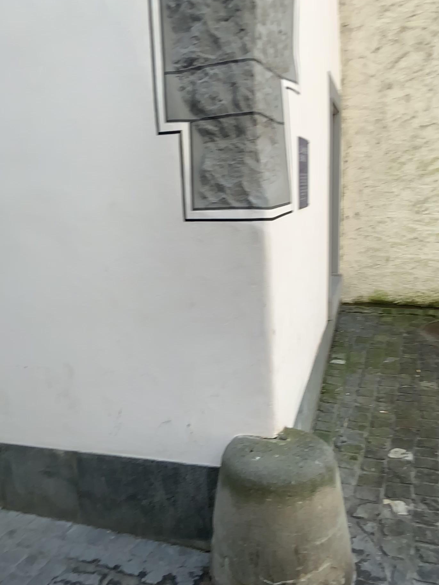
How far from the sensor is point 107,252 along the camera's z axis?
1.83 metres

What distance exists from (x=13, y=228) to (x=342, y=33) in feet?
11.7

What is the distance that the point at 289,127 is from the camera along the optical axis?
190 cm

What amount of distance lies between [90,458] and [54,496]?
322 millimetres

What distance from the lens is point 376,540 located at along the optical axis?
183 centimetres

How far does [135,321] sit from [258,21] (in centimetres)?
105

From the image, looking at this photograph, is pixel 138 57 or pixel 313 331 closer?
pixel 138 57

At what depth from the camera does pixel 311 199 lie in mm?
2309

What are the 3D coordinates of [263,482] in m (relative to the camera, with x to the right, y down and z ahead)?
(0.13, 0.56, 1.51)

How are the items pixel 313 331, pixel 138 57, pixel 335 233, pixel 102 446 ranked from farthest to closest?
pixel 335 233 → pixel 313 331 → pixel 102 446 → pixel 138 57

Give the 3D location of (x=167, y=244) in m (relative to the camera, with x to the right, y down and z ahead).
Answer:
(-0.18, -0.16, 1.73)

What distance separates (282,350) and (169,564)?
2.88 ft

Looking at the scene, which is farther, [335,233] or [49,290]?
[335,233]

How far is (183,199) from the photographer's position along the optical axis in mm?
1666

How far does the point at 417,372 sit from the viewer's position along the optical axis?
3.23 meters

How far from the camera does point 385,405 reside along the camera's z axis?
281 cm

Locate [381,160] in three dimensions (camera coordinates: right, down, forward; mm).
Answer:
(1376, -1121, 4384)

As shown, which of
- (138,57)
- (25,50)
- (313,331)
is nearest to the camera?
(138,57)

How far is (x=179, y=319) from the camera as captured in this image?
1768 mm

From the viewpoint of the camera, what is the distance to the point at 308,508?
1.51 metres

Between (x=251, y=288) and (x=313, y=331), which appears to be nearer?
(x=251, y=288)

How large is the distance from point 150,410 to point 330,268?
93.2 inches

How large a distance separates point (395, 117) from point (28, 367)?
3.59m
